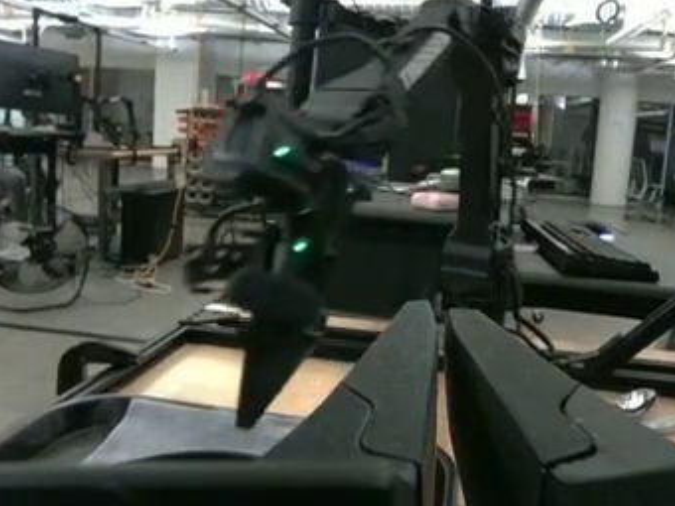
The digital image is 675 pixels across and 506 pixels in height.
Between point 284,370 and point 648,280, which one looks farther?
point 648,280

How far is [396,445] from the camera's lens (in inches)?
2.42

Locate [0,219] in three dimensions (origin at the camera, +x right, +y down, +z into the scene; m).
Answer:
(-1.967, -0.204, 3.893)

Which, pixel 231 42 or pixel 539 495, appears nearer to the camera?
pixel 539 495

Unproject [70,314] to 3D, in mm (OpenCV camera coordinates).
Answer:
(-1397, 319, 3501)

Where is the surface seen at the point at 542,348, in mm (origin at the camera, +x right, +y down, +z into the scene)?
(277, 127, 852)

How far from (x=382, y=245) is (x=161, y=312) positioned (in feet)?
8.80

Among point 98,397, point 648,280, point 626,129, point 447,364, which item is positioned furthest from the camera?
point 626,129

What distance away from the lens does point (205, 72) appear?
17.665 feet

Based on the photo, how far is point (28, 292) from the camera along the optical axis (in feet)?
12.52

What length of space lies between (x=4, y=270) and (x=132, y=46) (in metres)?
2.40

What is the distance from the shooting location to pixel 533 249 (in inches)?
52.34

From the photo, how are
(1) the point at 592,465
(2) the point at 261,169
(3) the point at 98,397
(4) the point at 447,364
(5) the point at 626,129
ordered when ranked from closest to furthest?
(1) the point at 592,465, (4) the point at 447,364, (2) the point at 261,169, (3) the point at 98,397, (5) the point at 626,129

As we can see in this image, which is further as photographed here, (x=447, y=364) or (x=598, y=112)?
(x=598, y=112)

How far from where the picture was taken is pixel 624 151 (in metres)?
4.51

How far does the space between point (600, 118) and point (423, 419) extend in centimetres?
497.0

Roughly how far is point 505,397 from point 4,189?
14.248 feet

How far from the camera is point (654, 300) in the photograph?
1034mm

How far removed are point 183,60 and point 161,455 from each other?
17.259 ft

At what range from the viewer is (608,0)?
14.836 feet

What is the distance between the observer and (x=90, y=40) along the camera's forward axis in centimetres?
536.6

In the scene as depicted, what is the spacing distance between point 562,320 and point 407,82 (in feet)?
2.16

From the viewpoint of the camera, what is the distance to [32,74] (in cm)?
383.2
